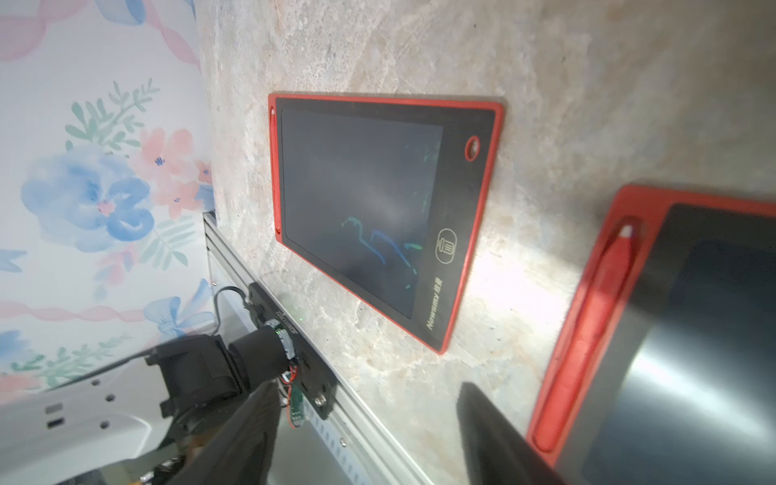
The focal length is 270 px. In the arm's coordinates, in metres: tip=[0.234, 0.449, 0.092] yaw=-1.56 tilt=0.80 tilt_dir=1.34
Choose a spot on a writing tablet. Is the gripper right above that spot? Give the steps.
Writing tablet: pixel (384, 165)
Where the gripper would land: (482, 305)
Gap right in the image ≈ -0.078 m
Gap up in the image ≈ 0.069 m
Image right, in the arm's axes = (cos(yaw), sin(yaw)) = (cos(-1.56), sin(-1.56)) = (0.011, -1.000)
Image up, in the arm's axes = (-sin(yaw), cos(yaw)) = (1.000, 0.011)
Move = gap right × image right + gap up × image up = -0.078 × (0.011, -1.000) + 0.069 × (1.000, 0.011) = (0.068, 0.079) m
Goal = tip + move = (0.234, 0.449) + (0.068, 0.079) = (0.302, 0.528) m
Distance to move = √(0.068² + 0.079²) = 0.104 m
Lined up (within 0.02 m)? 0.104 ≥ 0.02, so no
